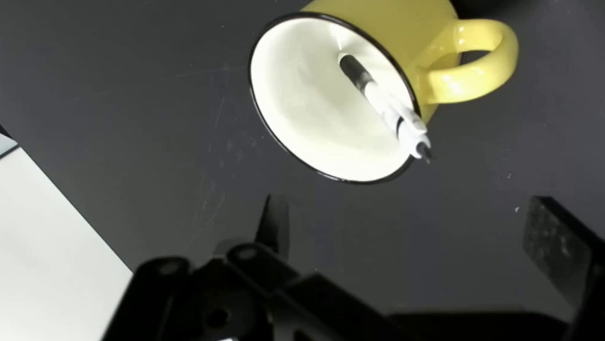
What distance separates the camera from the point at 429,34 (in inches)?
7.96

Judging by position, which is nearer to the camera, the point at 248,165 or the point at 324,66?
the point at 324,66

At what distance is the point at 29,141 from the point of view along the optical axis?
750 mm

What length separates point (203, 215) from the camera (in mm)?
578

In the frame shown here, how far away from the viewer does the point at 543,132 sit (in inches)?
10.06

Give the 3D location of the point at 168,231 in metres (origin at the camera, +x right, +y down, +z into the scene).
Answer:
(-0.200, 0.090, 0.674)

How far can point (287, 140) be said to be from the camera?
0.811 feet

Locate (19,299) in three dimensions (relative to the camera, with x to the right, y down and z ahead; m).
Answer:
(-0.820, 0.374, 1.343)

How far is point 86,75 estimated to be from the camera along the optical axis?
1.662ft

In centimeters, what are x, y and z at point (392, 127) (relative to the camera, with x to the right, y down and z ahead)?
(3.9, -1.9, 19.0)

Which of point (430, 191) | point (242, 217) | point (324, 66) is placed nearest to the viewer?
point (324, 66)

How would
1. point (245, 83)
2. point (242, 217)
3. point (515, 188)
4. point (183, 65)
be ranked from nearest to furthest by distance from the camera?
point (515, 188)
point (245, 83)
point (183, 65)
point (242, 217)

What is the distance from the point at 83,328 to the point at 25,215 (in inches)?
15.30

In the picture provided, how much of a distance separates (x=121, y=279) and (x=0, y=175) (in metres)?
0.482

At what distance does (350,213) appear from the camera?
409 millimetres

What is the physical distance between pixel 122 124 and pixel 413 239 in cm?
36.1

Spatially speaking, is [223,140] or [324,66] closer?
[324,66]

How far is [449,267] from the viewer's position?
38.2cm

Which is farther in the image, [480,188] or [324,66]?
[480,188]

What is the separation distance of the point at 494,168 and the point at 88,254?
1.441 m

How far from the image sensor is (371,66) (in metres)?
0.239

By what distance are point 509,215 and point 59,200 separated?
1456 millimetres

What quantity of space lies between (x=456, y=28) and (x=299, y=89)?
89 millimetres
